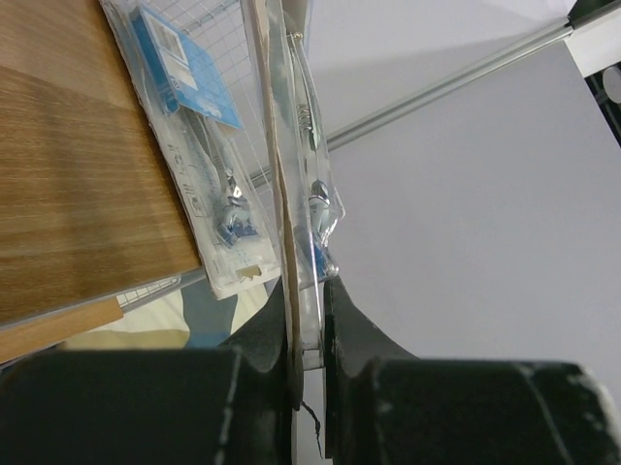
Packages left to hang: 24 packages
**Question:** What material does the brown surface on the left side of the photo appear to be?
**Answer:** Wood

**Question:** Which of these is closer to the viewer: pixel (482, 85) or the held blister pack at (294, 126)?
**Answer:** The held blister pack at (294, 126).

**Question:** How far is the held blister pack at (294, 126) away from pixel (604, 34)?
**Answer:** 163.9 cm.

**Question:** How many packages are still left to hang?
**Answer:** There are 24 packages left to hang.

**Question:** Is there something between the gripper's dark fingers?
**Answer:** Yes, there is

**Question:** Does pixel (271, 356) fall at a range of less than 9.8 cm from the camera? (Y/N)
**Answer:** Y.

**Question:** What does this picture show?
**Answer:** A dark gripper holds a clear plastic package edge-on, with a similar package on a wire rack beside a wooden surface and a pale wall.

